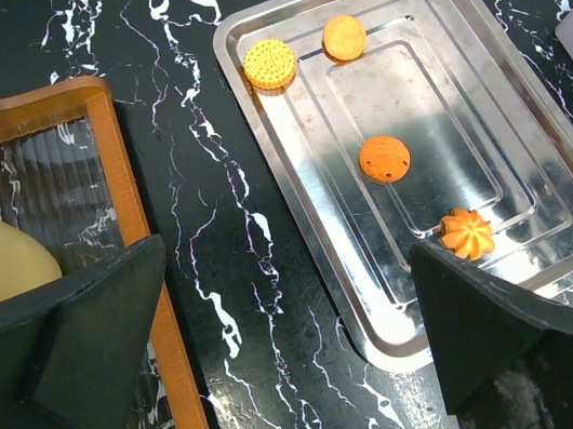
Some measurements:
If the photo were rotated 90 degrees clockwise, which would be further left: the yellowish cookie near x=270, y=58 or the orange flower-shaped biscuit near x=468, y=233?
Answer: the orange flower-shaped biscuit
Which edge should a side-to-side scan start from, left or right, if the yellowish cookie near x=270, y=58 is meant to come after the orange flower-shaped biscuit?
Answer: right
After a horizontal flip of the picture, would the orange flower-shaped biscuit sit further to the right or left than the yellowish cookie near x=270, y=58?
Answer: left
In pixel coordinates where y counts downward from the top row, which of the yellowish cookie near x=270, y=58 or the orange flower-shaped biscuit has the smaller y value?
Answer: the yellowish cookie
